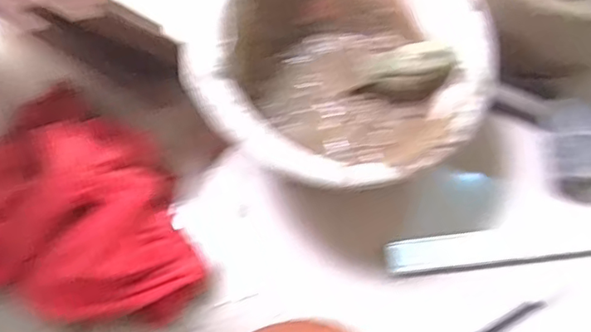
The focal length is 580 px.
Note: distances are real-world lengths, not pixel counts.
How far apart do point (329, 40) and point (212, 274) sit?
270 mm

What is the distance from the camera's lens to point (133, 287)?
523 mm

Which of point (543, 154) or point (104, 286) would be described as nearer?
point (104, 286)

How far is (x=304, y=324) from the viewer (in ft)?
1.407

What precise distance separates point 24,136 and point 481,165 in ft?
1.490

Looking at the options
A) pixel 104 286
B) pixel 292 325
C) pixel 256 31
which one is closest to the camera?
pixel 292 325

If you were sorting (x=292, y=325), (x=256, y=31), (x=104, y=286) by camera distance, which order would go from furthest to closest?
(x=256, y=31) → (x=104, y=286) → (x=292, y=325)

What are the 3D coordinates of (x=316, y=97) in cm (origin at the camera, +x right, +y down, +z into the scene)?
(2.3, -7.4, 61.0)

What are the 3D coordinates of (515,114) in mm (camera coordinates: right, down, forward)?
(238, -56, 617)

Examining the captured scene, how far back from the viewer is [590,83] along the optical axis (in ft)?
2.150

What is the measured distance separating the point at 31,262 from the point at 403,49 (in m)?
0.377

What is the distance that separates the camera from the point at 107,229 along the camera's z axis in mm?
515

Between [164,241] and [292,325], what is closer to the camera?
[292,325]

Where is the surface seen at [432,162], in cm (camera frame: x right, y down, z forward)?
(10.5, -0.4, 44.2)

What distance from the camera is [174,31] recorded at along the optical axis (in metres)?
0.920

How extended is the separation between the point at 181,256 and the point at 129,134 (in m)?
0.138

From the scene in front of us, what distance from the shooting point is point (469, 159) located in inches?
24.82

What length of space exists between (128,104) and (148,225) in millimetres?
174

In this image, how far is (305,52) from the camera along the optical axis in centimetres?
63.3

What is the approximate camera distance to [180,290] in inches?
21.68

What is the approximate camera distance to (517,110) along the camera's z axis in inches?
24.22

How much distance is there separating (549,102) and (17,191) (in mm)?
526
